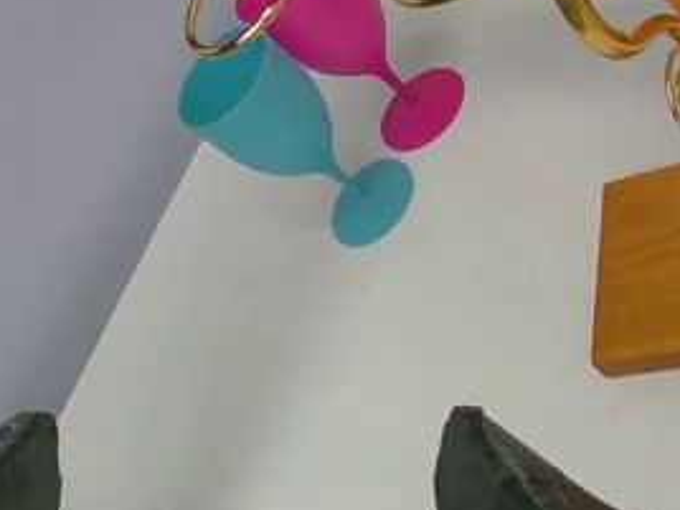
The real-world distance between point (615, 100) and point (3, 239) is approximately 531 mm.
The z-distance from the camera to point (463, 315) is 712 mm.
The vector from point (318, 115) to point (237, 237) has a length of 198 mm.
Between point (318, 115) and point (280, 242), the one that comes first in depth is point (318, 115).
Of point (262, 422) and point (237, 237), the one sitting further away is point (237, 237).
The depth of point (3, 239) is 948 mm.
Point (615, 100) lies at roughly 724 mm from the camera.
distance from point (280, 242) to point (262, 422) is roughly 159 mm
